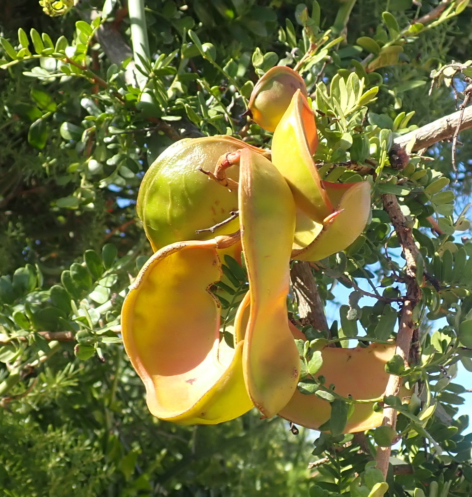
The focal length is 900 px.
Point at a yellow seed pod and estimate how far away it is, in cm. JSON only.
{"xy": [187, 191], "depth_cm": 35.4}
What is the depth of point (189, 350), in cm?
35.1
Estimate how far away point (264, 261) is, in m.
0.312
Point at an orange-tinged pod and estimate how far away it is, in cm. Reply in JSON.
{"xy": [267, 283], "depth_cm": 31.2}
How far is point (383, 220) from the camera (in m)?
0.418
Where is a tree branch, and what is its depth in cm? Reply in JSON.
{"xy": [406, 315], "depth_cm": 37.9}
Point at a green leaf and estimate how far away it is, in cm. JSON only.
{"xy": [338, 416], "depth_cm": 35.6}
